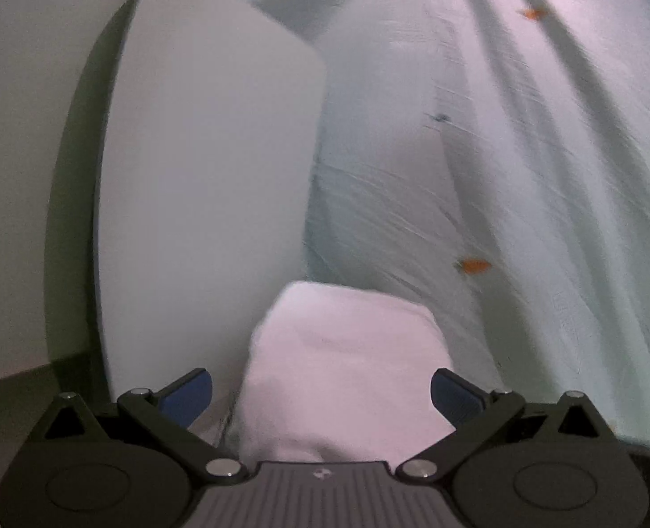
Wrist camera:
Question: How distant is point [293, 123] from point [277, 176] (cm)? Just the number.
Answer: 8.6

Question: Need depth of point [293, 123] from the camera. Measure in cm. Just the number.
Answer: 45.8

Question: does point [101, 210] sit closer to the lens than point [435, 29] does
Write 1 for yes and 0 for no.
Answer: 1

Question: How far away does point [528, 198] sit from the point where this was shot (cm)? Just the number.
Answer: 46.6

